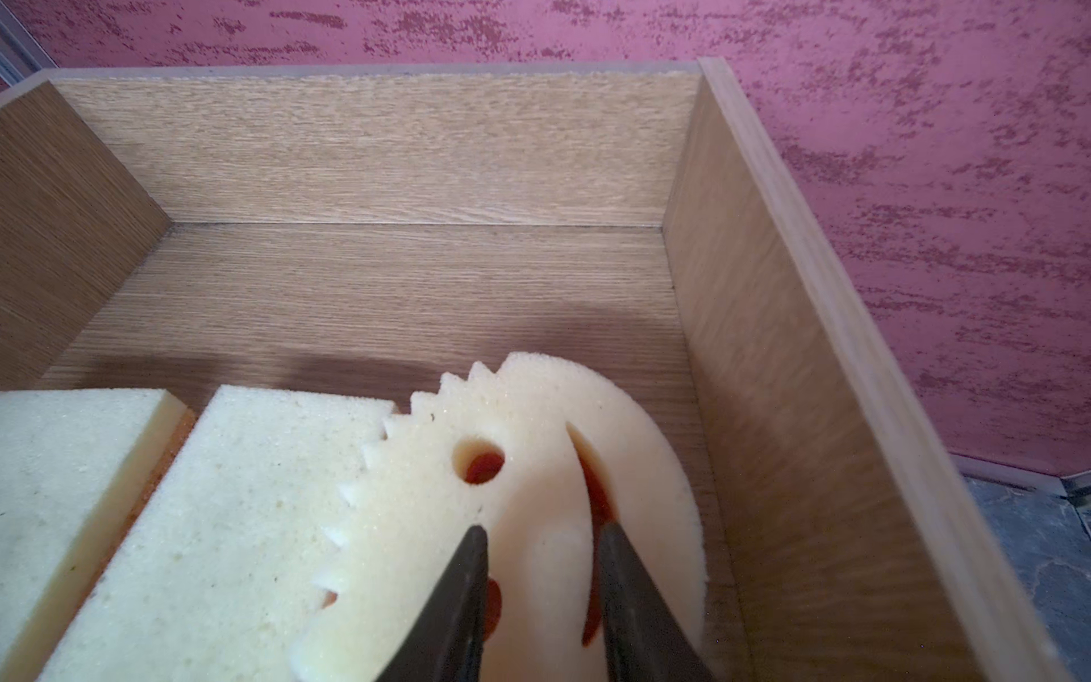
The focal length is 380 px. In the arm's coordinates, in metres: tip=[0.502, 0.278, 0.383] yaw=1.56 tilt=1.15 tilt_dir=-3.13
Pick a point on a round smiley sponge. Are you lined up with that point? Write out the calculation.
Round smiley sponge: pixel (413, 502)
Going straight down, the gripper lands at: (533, 550)
Error right in the image ≈ -0.032 m
Error up in the image ≈ 0.011 m
Image right, in the arm's axes = (cos(yaw), sin(yaw)) = (cos(1.56), sin(1.56)) = (0.011, 1.000)
Image up, in the arm's axes = (-sin(yaw), cos(yaw)) = (-1.000, 0.011)
Move = error right * image right + error up * image up = -0.032 * (0.011, 1.000) + 0.011 * (-1.000, 0.011) = (-0.011, -0.032) m
Goal = tip + move = (0.502, 0.278) + (-0.011, -0.032) = (0.491, 0.246) m
Distance to move = sqrt((-0.011)^2 + (-0.032)^2) = 0.034 m
Lined up (within 0.02 m)? 0.034 >= 0.02, so no
